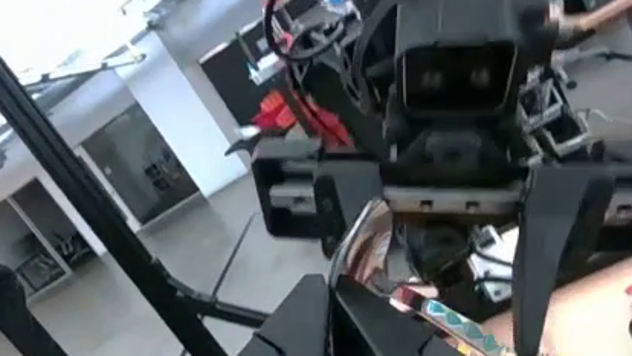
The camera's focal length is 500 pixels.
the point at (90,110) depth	207.7 inches.
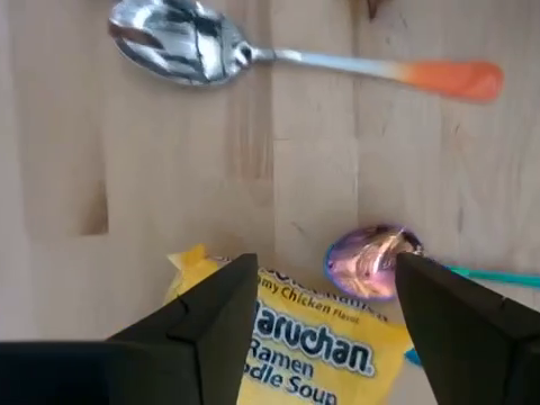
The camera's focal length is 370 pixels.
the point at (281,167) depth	8.1 inches.
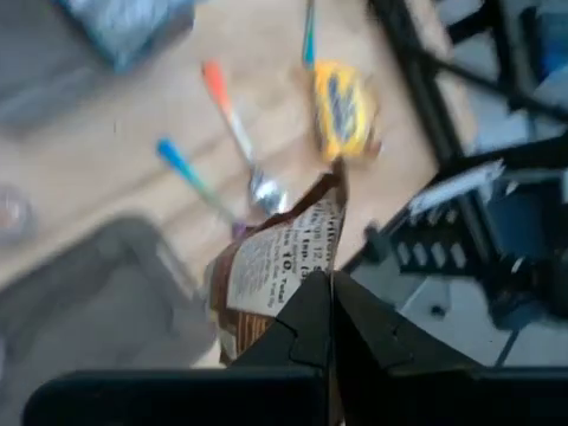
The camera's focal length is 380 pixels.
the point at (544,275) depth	26.2 inches.
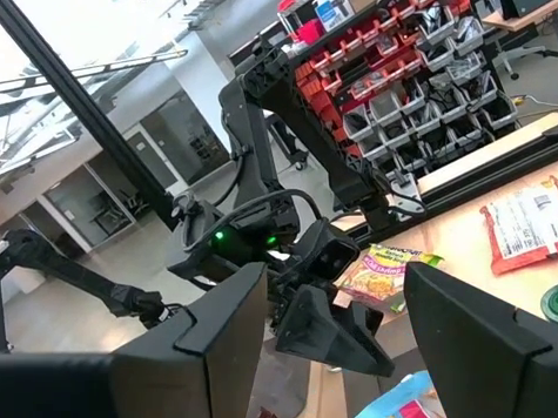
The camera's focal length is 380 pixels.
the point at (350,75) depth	87.7 inches.
